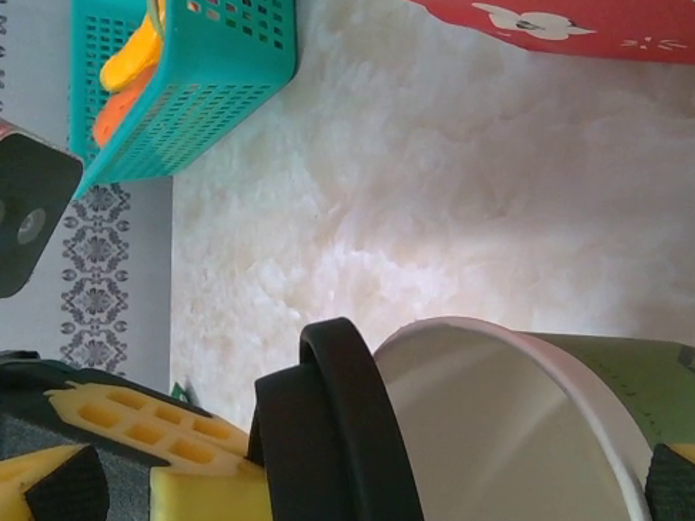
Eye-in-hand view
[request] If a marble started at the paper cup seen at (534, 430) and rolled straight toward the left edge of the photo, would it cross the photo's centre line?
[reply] Yes
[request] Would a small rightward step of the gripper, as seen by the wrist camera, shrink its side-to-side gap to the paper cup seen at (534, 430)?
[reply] Yes
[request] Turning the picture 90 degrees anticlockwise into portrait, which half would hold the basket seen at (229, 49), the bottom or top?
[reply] Bottom
